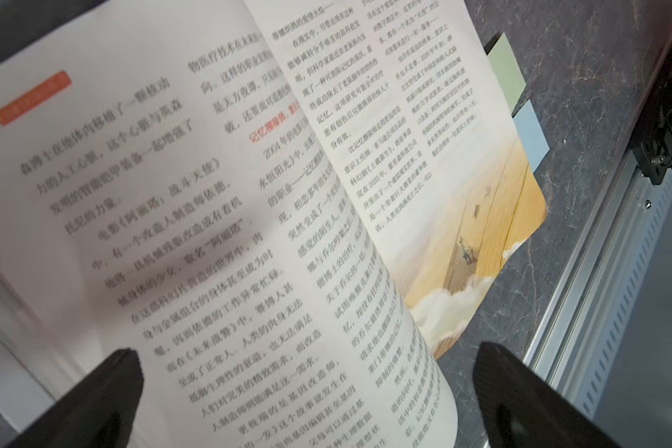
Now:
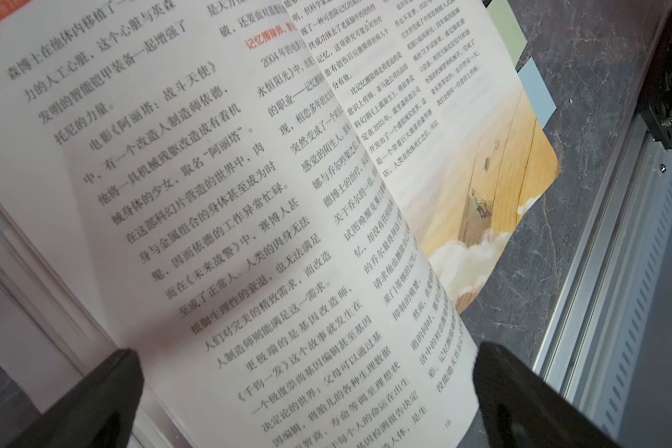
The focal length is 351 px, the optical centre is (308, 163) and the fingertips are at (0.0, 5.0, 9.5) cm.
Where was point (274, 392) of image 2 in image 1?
out of view
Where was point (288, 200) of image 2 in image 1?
[283, 284]
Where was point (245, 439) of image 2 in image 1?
out of view
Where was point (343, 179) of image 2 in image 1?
[337, 259]
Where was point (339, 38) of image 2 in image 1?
[339, 97]
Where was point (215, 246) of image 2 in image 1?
[214, 327]
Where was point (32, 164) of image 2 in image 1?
[43, 250]
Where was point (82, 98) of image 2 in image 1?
[91, 193]
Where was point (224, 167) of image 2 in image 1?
[224, 256]
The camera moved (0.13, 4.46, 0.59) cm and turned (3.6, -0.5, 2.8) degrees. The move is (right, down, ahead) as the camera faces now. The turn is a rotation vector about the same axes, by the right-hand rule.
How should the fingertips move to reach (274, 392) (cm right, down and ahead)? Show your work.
In image 1: out of view, so can't triangulate
Depth ≈ 14.8 cm
Right of the camera ≈ -1.5 cm
Down from the camera ≈ 9.0 cm
Offset = (right, down, depth) − fingertips = (-1.5, 9.0, 14.8) − (0.0, 5.0, 9.5) = (-1.5, 4.0, 5.3) cm
Is that point where the fingertips would close? no
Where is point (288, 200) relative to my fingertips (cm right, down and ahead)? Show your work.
In image 1: (283, 284)
Lens distortion: small
With the camera's turn undone = (283, 284) rotated by (-3.6, 0.5, -2.8) degrees = (292, 310)
Disparity in y = 310 − 200 = 110 px
Pixels from centre = 310 − 163 = 147 px
Depth = (focal length × move down − pixels from centre × move ahead) / disparity = (351 × 4.46 − 147 × 0.59) / 110 = (1565.46 − 86.73) / 110 = 1478.73 / 110 = 13.4 cm
Right of the camera = (x − centre x) × depth / focal length = (288 − 308) × 13.4 / 351 = -0.8 cm
Down from the camera = (y − centre y) × depth / focal length = (200 − 163) × 13.4 / 351 = 1.4 cm
Offset = (right, down, depth) − fingertips = (-0.8, 1.4, 13.4) − (0.0, 5.0, 9.5) = (-0.8, -3.6, 3.9) cm
Is that point where the fingertips would close? no
